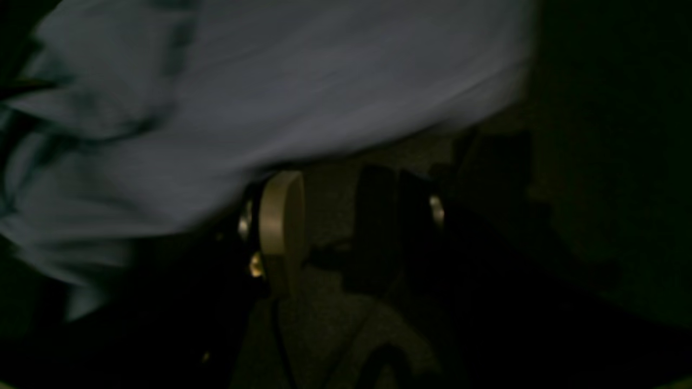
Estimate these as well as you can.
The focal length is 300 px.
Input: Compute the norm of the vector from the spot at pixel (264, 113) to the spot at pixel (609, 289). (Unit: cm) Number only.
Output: 23.6
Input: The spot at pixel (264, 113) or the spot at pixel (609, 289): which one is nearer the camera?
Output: spot at pixel (609, 289)
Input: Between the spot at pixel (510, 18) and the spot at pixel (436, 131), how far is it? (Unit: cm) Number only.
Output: 7.5
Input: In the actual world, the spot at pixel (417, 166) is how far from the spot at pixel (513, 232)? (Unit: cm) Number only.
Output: 6.9
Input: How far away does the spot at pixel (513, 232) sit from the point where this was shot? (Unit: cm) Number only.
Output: 17.5
